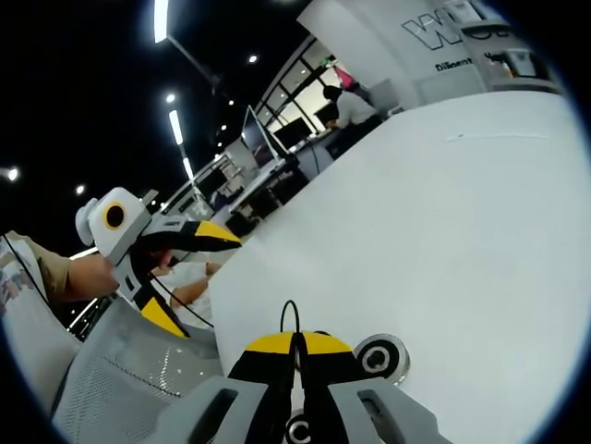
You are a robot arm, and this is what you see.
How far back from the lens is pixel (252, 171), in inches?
It's roughly 180.5in from the lens.

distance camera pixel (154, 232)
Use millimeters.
I'd estimate 176mm.

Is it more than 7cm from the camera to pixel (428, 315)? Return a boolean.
True

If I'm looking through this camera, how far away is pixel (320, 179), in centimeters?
Maybe 61.0cm.

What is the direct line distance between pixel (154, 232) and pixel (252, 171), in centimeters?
It comes to 477.4cm.

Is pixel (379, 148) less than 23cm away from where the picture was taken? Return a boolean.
False

